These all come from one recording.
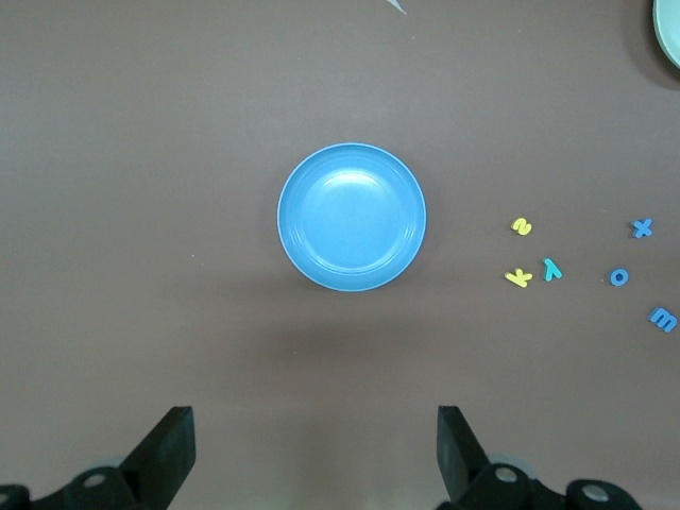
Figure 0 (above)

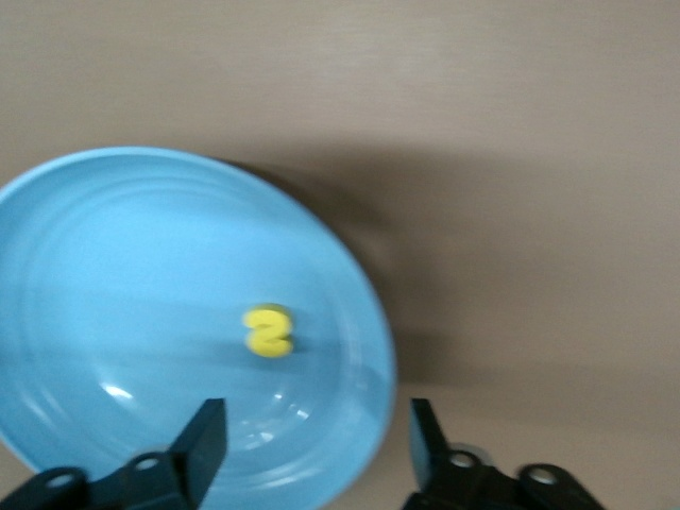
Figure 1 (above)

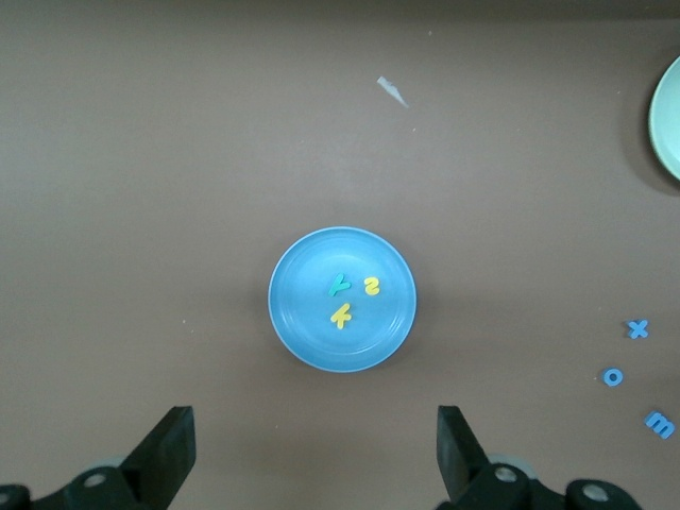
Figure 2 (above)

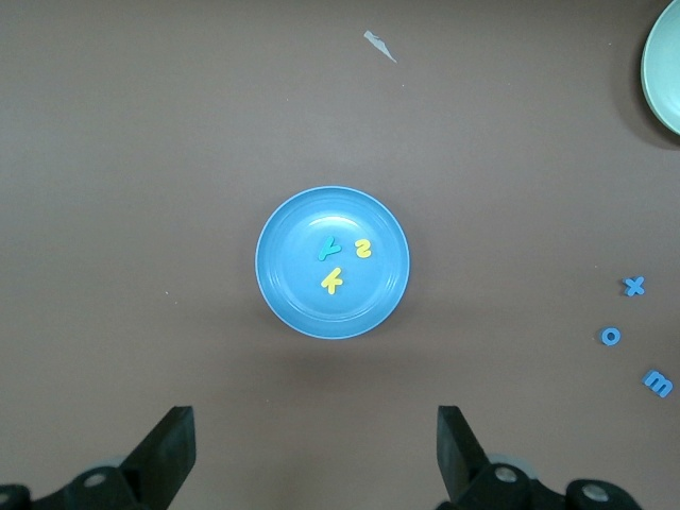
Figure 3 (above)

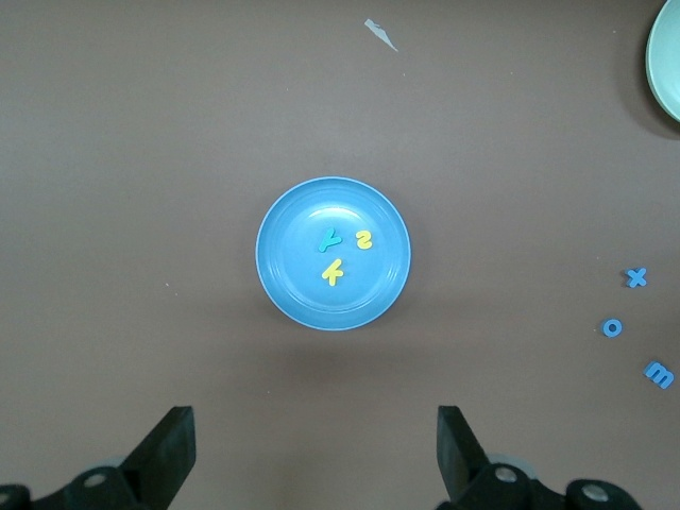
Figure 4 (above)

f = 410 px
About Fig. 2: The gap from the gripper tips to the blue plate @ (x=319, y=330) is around forty-one centimetres.
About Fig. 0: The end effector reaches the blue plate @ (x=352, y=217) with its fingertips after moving two centimetres right, eight centimetres up and forty-one centimetres forward.
